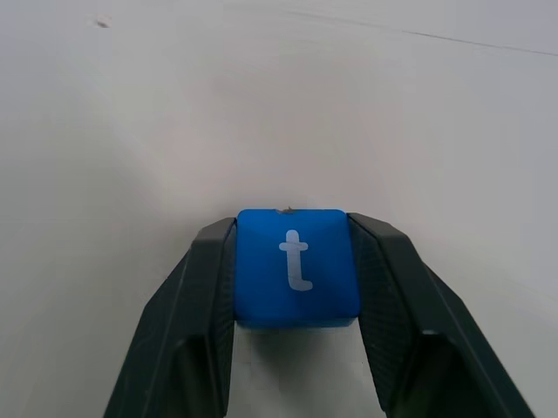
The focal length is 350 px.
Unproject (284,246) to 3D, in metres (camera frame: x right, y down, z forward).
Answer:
(0.003, 0.010, 0.092)

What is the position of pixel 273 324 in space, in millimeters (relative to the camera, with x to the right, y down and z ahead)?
(0, 27, 82)

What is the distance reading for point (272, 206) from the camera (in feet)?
0.387

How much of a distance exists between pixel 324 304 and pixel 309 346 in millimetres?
20

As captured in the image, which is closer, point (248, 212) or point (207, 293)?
point (207, 293)

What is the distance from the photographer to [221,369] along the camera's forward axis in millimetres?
65

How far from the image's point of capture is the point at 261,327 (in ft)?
0.274

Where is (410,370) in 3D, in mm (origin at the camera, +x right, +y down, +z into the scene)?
(24, 29, 61)

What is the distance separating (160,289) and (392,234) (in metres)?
0.051

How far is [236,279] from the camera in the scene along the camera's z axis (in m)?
0.086

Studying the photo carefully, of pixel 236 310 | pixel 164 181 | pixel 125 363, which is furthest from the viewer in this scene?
pixel 164 181

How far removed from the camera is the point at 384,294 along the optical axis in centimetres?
6.8

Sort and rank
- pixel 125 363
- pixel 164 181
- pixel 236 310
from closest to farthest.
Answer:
pixel 125 363, pixel 236 310, pixel 164 181

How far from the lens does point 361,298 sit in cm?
8.2

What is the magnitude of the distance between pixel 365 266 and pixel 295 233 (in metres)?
0.023

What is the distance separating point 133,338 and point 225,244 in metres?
0.027

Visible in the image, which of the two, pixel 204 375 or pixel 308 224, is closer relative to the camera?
pixel 204 375

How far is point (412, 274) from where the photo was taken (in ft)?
0.215

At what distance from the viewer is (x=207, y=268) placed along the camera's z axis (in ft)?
0.224

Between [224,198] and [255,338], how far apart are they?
1.83 inches

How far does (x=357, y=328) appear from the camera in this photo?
0.319 feet

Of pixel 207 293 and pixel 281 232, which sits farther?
pixel 281 232

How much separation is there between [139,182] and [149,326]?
2.70 inches
